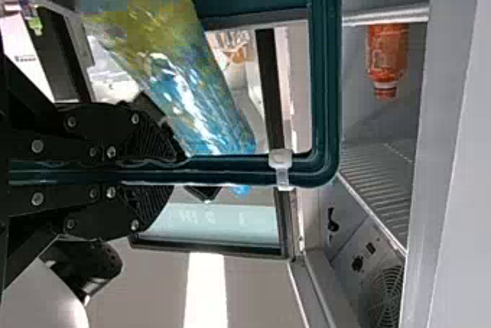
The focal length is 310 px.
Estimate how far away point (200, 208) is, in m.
0.922
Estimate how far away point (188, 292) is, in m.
1.959
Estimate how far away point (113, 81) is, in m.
0.832
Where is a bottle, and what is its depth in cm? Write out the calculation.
Position in the image: (387, 35)
Opposite edges: (367, 61), (406, 61)
Size in the image = 406 - 367 = 39 px
Real size ~ 6.1 cm
Distance from the camera = focal length * real size / size in the image = 310 * 6.1 / 39 = 48.5 cm
